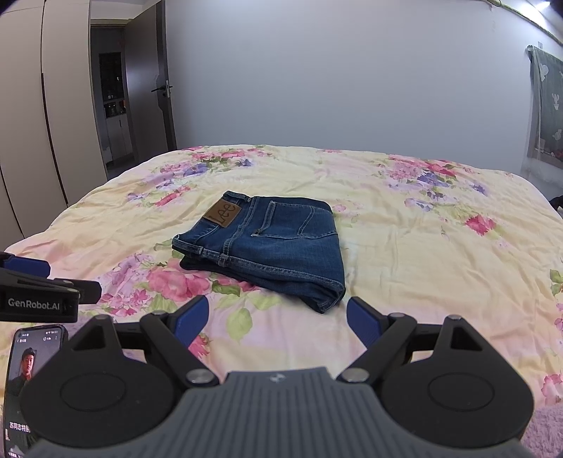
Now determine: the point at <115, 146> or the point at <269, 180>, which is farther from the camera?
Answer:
point at <115, 146>
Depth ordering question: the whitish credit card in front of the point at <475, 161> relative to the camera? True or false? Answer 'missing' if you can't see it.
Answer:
missing
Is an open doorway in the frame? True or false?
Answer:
True
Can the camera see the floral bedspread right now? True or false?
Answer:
True
